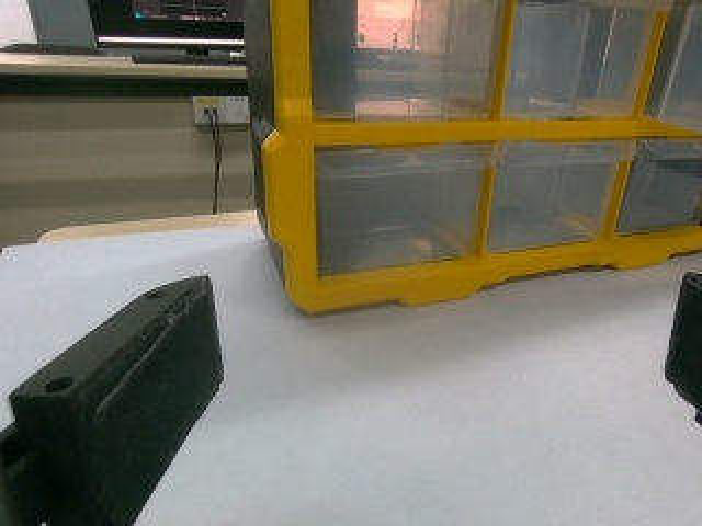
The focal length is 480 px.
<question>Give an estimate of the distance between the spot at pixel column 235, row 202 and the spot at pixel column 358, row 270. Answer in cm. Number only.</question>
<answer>155.5</answer>
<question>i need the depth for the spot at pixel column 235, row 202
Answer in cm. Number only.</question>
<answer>179.2</answer>
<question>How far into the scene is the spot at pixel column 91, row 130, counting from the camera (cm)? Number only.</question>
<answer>156.5</answer>
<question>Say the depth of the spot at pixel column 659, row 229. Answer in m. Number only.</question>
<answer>0.387</answer>
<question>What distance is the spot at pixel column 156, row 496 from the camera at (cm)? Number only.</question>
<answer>19.1</answer>
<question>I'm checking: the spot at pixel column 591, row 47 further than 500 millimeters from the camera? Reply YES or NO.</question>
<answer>NO.</answer>
